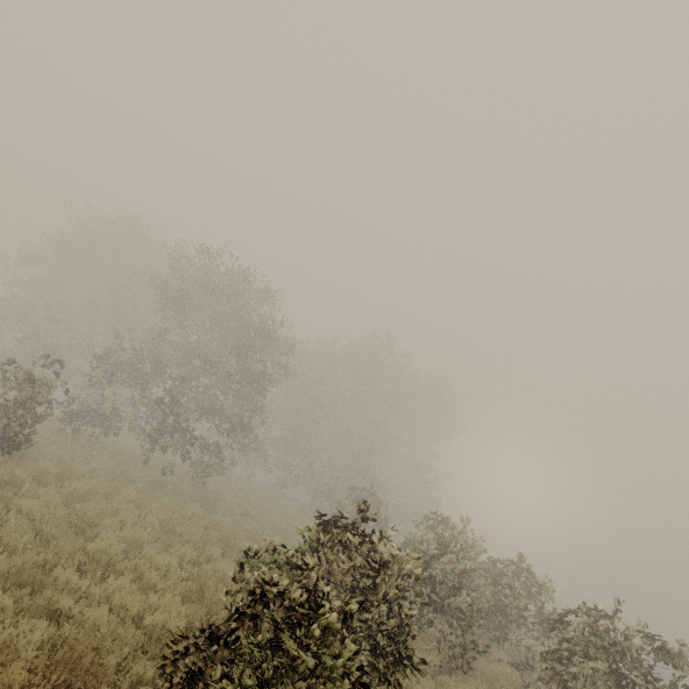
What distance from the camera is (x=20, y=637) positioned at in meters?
3.86

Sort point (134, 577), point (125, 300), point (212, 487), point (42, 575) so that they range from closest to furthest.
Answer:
point (42, 575) < point (134, 577) < point (212, 487) < point (125, 300)

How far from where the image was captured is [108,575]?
6.57 metres

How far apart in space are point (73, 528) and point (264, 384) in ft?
36.5

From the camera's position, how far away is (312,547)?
5.54 m

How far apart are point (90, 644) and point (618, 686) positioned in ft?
29.9

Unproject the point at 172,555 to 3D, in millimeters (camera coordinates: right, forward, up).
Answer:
(-3805, 8072, -4687)

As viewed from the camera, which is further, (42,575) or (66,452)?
(66,452)

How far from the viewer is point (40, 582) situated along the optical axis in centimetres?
540

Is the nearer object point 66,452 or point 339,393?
point 66,452

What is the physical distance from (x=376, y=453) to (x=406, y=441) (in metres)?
3.35

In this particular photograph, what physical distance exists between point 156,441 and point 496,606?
14639 mm

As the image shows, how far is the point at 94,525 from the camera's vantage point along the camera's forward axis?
27.2 ft

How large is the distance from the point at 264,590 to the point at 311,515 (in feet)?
87.6

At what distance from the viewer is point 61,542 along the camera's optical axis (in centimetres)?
662

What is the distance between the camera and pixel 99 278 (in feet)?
99.1

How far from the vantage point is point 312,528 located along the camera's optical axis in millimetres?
5721

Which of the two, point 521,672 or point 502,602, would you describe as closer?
point 521,672

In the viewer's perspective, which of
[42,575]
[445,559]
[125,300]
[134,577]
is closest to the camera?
[42,575]

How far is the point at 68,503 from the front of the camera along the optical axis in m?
9.36

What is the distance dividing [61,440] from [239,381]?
323 inches
